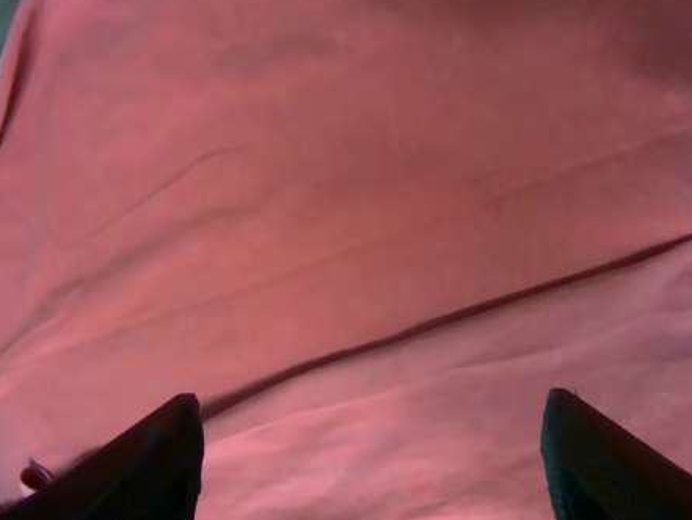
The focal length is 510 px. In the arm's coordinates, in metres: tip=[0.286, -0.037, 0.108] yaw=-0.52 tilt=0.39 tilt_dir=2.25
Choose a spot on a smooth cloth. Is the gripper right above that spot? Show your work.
Smooth cloth: pixel (389, 201)
Spot straight below the gripper: (478, 252)
Error right in the picture ≈ -0.037 m
Error up in the picture ≈ 0.018 m
Picture right, in the arm's axes = (cos(yaw), sin(yaw)) = (cos(-0.52), sin(-0.52)) = (0.868, -0.497)
Picture up, in the arm's axes = (-sin(yaw), cos(yaw)) = (0.497, 0.868)
Move = error right · picture right + error up · picture up = -0.037 · (0.868, -0.497) + 0.018 · (0.497, 0.868) = (-0.023, 0.034) m
Target = tip + move = (0.286, -0.037) + (-0.023, 0.034) = (0.263, -0.003) m
Distance to move = √((-0.023)² + 0.034²) = 0.041 m
Lined up (within 0.02 m)? 0.041 ≥ 0.02, so no
